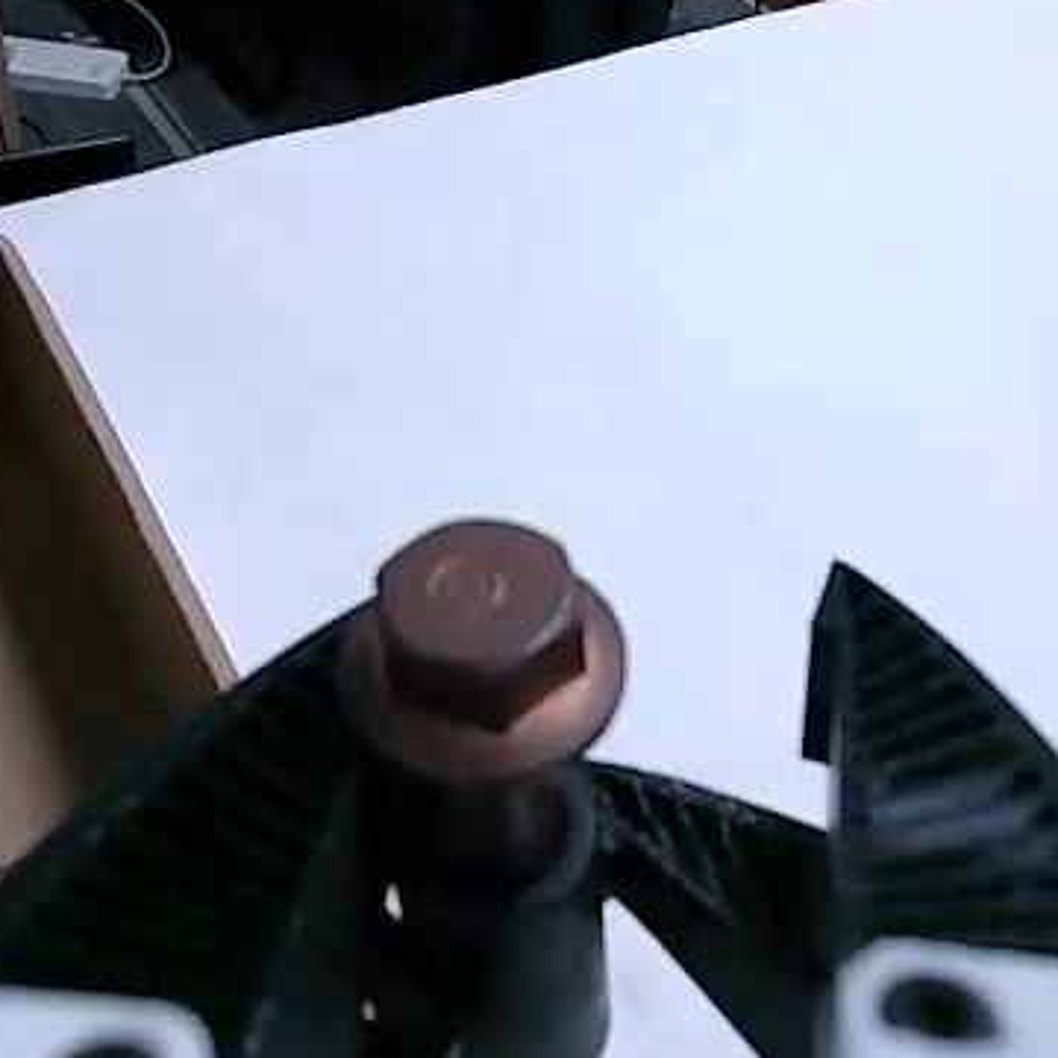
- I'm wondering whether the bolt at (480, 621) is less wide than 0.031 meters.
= Yes
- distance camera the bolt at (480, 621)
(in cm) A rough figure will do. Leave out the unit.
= 10
